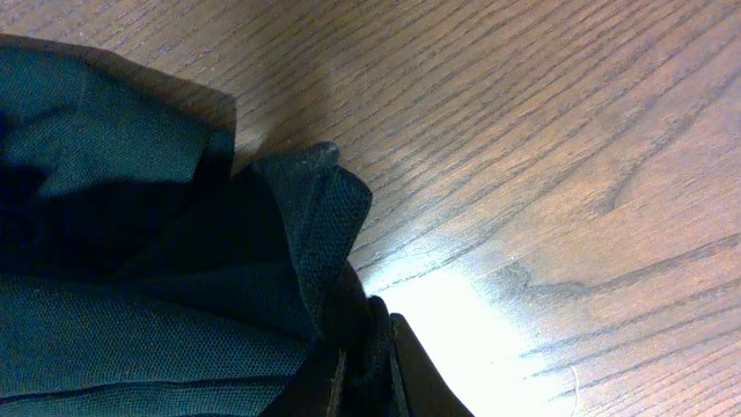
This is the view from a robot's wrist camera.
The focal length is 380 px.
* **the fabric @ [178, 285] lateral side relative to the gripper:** left
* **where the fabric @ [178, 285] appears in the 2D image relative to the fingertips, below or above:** above
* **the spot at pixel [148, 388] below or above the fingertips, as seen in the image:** below
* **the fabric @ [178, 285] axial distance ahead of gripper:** 4.6 centimeters
